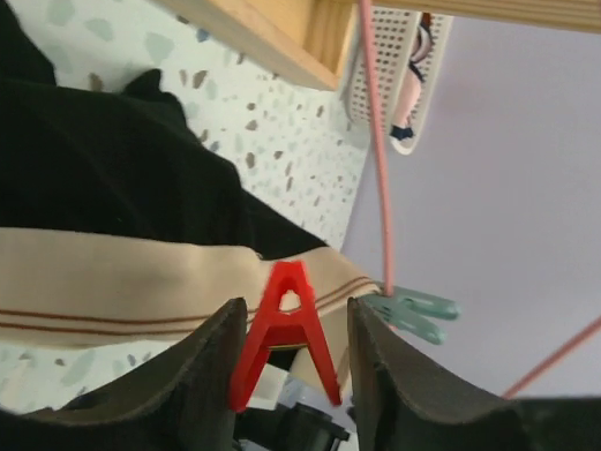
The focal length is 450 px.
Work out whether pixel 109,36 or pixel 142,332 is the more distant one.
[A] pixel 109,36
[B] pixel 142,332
[A] pixel 109,36
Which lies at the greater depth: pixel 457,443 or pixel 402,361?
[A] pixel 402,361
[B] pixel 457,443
[A] pixel 402,361
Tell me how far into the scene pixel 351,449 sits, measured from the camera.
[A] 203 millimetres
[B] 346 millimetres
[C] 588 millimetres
[C] 588 millimetres
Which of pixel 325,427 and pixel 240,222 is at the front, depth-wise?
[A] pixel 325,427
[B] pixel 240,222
[B] pixel 240,222
